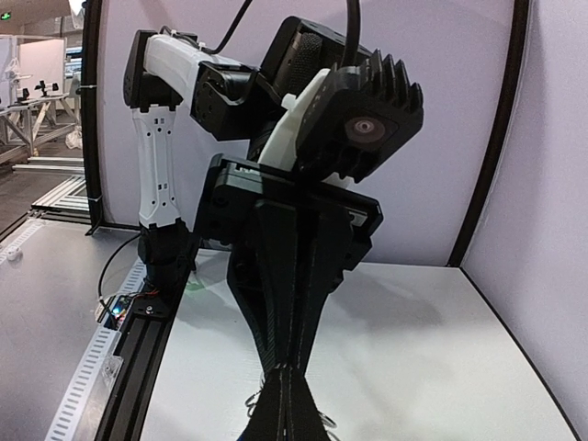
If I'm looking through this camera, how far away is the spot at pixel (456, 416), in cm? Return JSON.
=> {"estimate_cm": 37.8}
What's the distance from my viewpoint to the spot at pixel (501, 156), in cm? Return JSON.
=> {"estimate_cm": 70.0}
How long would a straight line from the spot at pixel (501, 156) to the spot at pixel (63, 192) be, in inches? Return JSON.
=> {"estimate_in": 52.3}
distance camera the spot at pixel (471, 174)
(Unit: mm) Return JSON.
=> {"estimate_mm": 745}
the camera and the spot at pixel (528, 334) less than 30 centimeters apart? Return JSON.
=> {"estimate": false}
